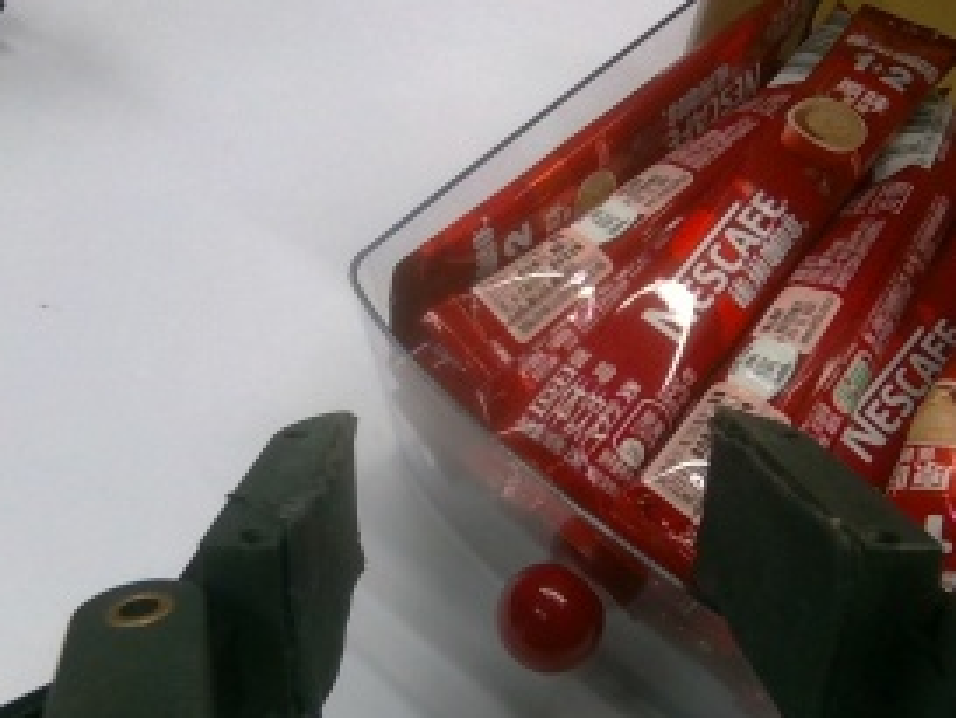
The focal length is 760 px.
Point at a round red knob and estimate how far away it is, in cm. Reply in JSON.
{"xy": [551, 618], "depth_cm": 11.7}
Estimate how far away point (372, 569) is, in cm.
16.1
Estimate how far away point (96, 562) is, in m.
0.158
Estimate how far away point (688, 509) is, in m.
0.114
